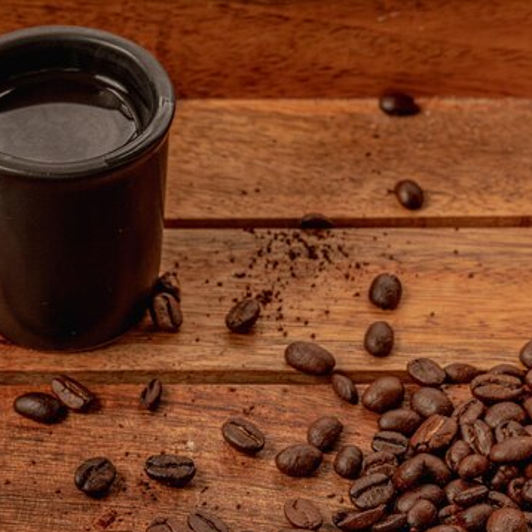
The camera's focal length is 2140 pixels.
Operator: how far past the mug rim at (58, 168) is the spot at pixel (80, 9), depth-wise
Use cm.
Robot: 10.0
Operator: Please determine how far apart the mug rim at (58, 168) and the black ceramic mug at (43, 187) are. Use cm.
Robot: 0.6
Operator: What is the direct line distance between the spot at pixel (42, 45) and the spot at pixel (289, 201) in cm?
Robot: 8.8
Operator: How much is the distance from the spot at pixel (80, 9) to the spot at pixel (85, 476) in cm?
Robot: 14.8
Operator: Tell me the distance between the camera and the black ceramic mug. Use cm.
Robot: 49.2
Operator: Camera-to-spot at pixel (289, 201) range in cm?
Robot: 57.2
